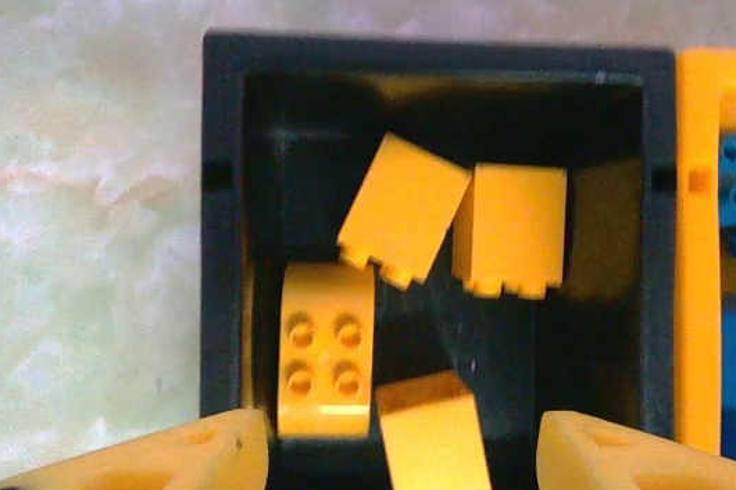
1. Teleop question: on the wrist feed, do I drive up or down to aim at the yellow brick?
down
2. Relative to the gripper, how far over to the left or right is the yellow brick in meters? Number only. Use signs: + is right.
0.009
3. From the wrist cam's point of view, where is the black bin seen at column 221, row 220 relative to the gripper's aim, horizontally and vertically in meters? Number only. Use signs: + is right and up.
-0.043, 0.012
4. How far in front of the tool tip does the black bin sit along the approach axis, ignoring sideways offset in meters? Number only.
0.044
